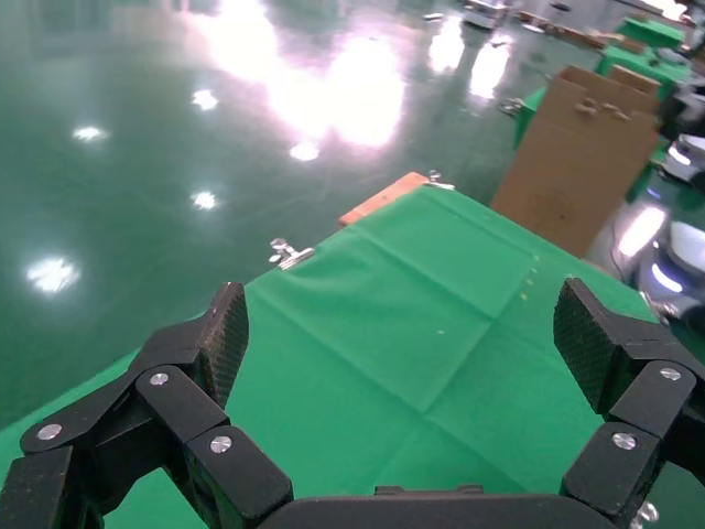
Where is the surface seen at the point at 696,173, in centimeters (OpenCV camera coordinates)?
(304.6, -80.4, 410.2)

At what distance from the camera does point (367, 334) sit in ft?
2.472

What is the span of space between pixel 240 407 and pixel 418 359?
0.277 m

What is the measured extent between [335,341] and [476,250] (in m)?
0.434

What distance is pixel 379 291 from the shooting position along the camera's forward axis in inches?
32.97

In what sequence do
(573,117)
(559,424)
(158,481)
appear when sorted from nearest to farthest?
(158,481)
(559,424)
(573,117)

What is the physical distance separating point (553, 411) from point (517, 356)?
0.107 metres

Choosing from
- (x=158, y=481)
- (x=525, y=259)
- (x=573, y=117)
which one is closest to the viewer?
(x=158, y=481)

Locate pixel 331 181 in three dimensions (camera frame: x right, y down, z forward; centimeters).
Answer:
(-11.2, -44.9, 260.9)

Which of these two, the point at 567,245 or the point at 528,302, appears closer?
the point at 528,302

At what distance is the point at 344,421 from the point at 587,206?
153.8 centimetres

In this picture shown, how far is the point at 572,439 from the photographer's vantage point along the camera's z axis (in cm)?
69.9

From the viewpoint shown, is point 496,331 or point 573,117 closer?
point 496,331

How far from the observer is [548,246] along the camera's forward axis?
3.666ft

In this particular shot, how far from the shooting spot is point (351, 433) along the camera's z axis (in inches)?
24.05

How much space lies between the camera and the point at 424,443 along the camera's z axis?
0.625 metres

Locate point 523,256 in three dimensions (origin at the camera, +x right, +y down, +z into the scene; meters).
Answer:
(0.382, -0.018, 1.054)

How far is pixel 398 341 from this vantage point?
75.9cm

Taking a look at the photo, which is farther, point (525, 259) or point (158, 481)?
point (525, 259)

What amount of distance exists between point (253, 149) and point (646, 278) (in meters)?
2.143

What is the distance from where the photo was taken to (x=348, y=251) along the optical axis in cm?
90.9

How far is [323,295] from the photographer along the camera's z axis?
0.797m

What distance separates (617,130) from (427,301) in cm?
120.3
